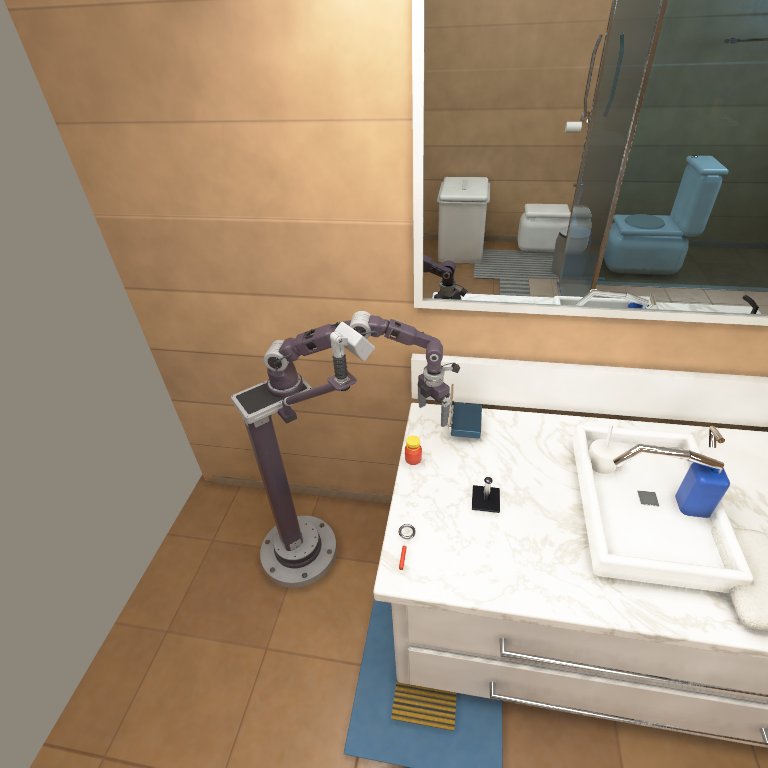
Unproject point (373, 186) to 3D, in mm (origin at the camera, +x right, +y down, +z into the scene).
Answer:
(-33, -626, 1570)

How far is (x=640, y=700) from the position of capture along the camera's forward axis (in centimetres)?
159.2

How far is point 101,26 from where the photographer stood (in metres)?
1.42

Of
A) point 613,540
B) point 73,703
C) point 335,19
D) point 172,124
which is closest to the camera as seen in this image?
point 335,19

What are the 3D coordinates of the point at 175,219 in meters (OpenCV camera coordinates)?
(-0.744, -0.587, 1.765)

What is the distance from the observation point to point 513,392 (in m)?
1.94

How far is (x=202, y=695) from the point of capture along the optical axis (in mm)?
1920

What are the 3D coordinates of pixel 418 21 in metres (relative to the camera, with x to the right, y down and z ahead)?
(0.088, -0.927, 1.266)

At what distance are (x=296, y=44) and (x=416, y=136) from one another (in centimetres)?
40.6

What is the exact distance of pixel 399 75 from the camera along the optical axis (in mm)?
1366

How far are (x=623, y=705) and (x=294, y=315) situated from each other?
1780mm

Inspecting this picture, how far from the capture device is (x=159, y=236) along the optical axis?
182.1cm

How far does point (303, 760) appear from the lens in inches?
68.70

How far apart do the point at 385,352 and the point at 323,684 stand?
1.32m

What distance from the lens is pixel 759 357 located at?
1.71 metres

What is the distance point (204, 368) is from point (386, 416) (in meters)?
0.84

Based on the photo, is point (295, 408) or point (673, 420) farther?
point (295, 408)

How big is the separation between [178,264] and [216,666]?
5.262 ft

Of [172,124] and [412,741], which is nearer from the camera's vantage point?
[172,124]

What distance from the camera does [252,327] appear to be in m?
2.01

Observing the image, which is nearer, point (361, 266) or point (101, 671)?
point (361, 266)

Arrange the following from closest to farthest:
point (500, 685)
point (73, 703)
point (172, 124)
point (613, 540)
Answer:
point (613, 540), point (172, 124), point (500, 685), point (73, 703)

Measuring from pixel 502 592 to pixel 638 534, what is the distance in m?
0.45
